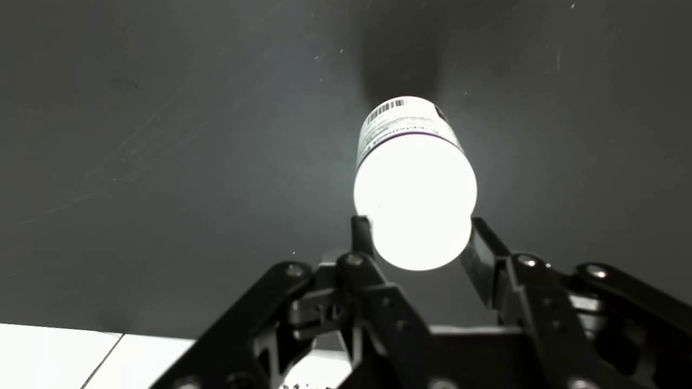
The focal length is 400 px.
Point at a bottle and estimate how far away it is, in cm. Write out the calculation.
Location: (416, 173)
Opposite edges: (357, 214), (466, 156)
Span in pixels = √((466 − 357)² + (214 − 156)²) = 123 px
True span ≈ 5.3 cm
Depth = focal length × true span / span in pixels = 400 × 5.3 / 123 = 17.2 cm
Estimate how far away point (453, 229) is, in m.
0.16
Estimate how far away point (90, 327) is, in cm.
43.9
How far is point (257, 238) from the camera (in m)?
0.36
